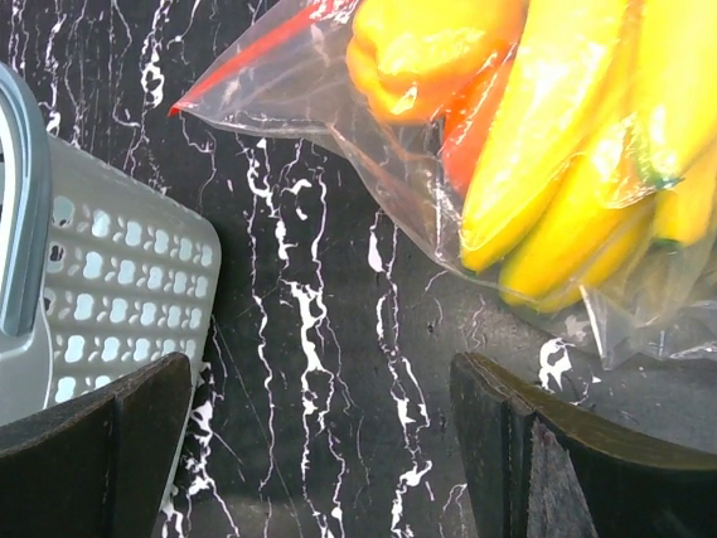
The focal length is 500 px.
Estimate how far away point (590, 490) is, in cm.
7.2
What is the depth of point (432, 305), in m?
0.302
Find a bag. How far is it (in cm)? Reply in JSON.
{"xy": [553, 144], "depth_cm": 17.5}
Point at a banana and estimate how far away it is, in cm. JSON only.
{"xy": [570, 35], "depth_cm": 17.3}
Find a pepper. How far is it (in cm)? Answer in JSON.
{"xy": [416, 49], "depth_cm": 22.0}
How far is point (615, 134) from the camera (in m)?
0.168
